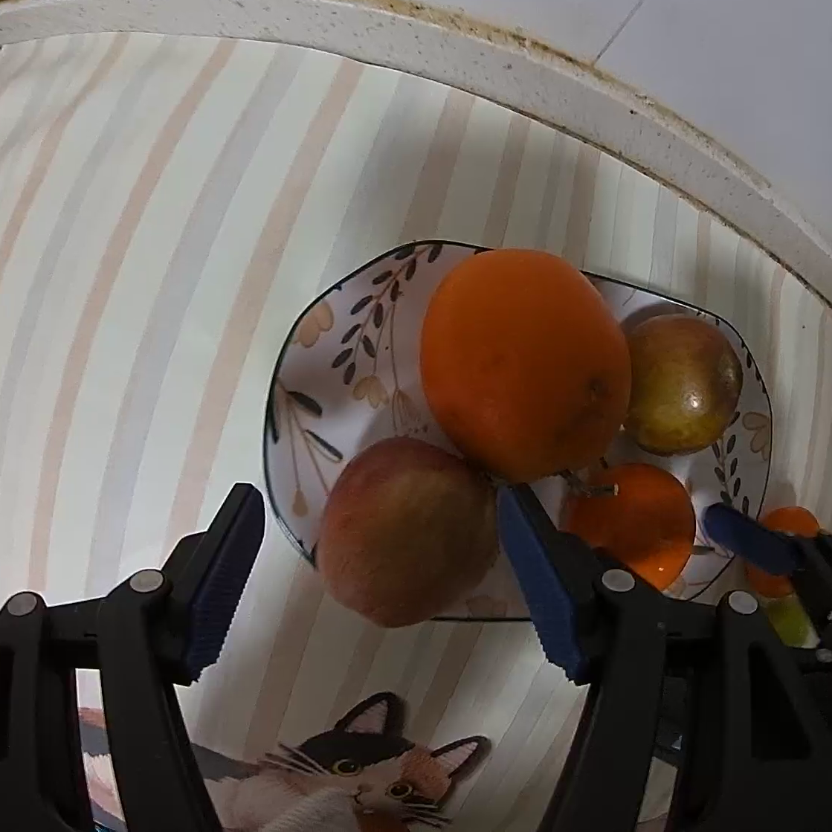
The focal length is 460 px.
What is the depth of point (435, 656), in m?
0.192
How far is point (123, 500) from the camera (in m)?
0.185
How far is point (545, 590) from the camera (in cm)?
7.7
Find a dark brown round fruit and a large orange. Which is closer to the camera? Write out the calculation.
Dark brown round fruit: at (687, 373), depth ≈ 15.1 cm
Large orange: at (526, 370), depth ≈ 12.5 cm
Comparison: 12.5 < 15.1
Answer: large orange
